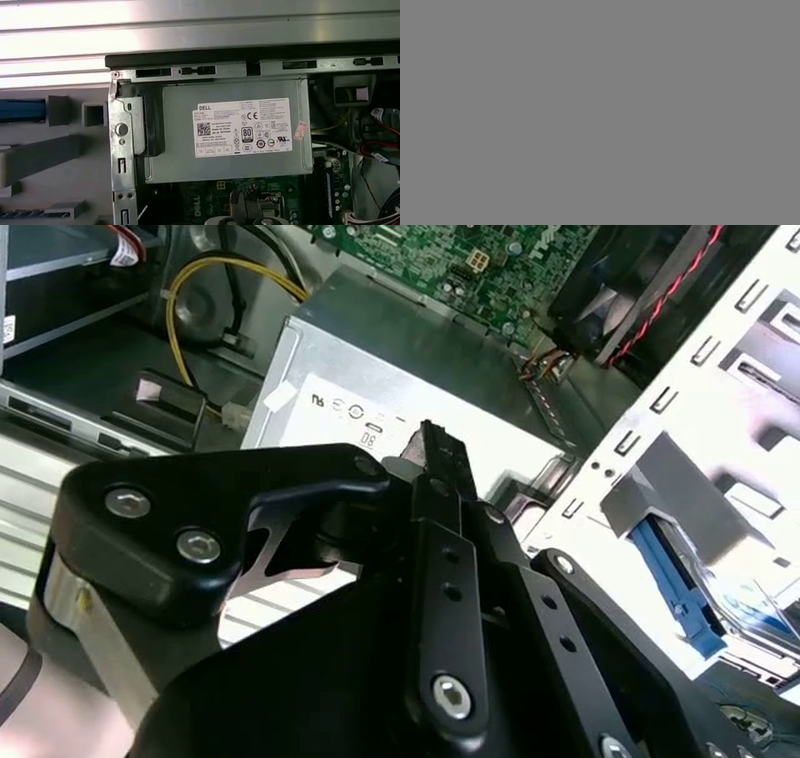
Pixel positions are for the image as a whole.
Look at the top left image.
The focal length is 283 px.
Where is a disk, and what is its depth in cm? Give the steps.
Position in the image: (22, 110)
Edge pixels: (23, 99), (23, 121)
Span in the image = 121 − 99 = 22 px
Physical span ≈ 2.5 cm
Distance = focal length × physical span ÷ span in the image = 283 × 2.5 ÷ 22 = 32.2 cm
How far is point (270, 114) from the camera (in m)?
0.225
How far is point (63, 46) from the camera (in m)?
0.379
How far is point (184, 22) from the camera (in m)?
0.383
